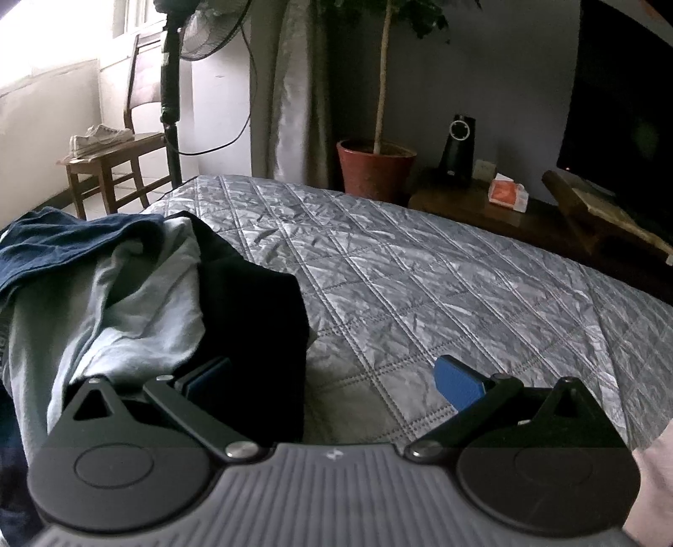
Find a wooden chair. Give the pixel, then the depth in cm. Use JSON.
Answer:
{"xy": [114, 160], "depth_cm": 86.7}

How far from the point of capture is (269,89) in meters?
0.962

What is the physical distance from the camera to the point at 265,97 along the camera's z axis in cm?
96.6

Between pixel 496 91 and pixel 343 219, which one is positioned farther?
pixel 496 91

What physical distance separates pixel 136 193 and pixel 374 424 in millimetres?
1371

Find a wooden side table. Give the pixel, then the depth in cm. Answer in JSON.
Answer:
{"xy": [484, 206], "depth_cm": 96.4}

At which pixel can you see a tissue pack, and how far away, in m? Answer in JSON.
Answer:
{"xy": [507, 194], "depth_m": 0.988}

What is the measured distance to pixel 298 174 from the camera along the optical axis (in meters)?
1.098

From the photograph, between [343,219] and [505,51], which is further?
[505,51]

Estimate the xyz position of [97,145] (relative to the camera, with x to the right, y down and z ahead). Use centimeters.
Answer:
(-89.5, -53.1, 83.6)

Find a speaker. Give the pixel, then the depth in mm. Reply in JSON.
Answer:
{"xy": [459, 147], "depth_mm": 1067}

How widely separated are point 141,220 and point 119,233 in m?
0.022

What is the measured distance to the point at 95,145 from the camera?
826 millimetres

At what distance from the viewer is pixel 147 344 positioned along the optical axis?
0.140 metres

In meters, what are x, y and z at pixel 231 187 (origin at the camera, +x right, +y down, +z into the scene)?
(-0.194, -0.186, 0.546)

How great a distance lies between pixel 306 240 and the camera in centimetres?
40.1

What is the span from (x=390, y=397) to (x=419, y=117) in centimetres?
128.8

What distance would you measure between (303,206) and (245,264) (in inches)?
11.05

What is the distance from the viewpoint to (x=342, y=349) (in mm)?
269

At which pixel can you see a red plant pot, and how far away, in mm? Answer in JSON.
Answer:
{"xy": [374, 168], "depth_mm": 963}

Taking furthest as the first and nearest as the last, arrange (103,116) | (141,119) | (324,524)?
(103,116) → (141,119) → (324,524)

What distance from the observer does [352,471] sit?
0.058 meters

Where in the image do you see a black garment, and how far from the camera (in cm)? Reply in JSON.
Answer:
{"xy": [261, 320], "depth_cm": 19.3}
